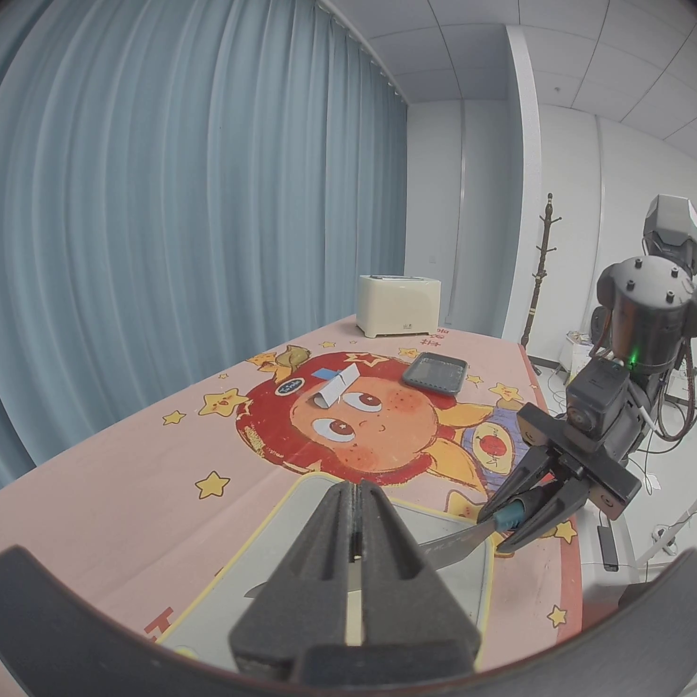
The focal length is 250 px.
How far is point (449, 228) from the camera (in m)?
2.466
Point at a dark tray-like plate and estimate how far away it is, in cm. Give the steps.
Location: (435, 372)
Endpoints: (408, 366), (464, 380)
Span in the image = √((464 − 408)² + (380 − 366)²) = 58 px
Actual span ≈ 11.2 cm
Distance = focal length × actual span ÷ span in the image = 250 × 11.2 ÷ 58 = 48.3 cm
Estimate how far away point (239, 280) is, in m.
0.993
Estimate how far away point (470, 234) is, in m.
2.392
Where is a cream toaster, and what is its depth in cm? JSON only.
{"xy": [400, 305], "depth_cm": 63.7}
